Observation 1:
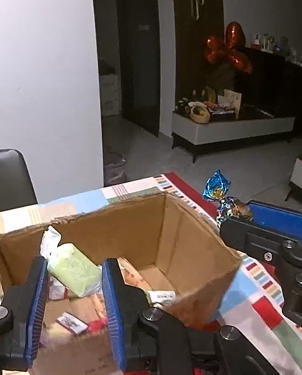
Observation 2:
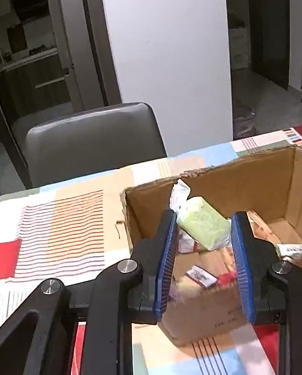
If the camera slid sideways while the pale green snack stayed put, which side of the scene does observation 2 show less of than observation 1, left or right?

Right.

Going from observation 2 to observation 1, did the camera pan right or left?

Right.

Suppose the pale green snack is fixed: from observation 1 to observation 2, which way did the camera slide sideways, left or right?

Left.

